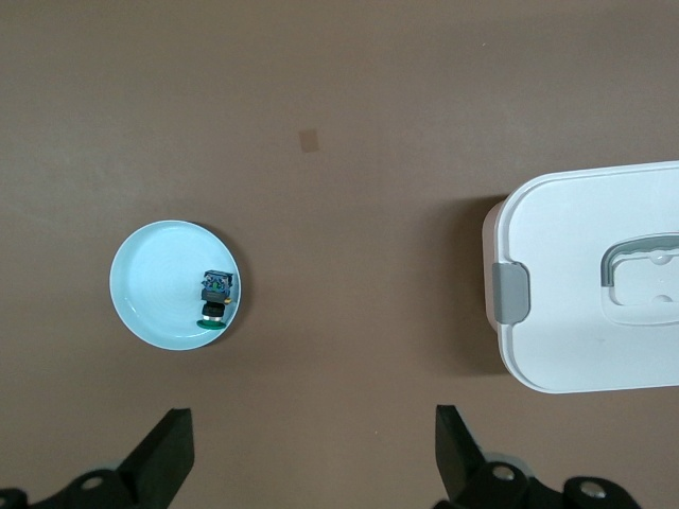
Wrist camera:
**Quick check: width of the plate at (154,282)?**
187mm

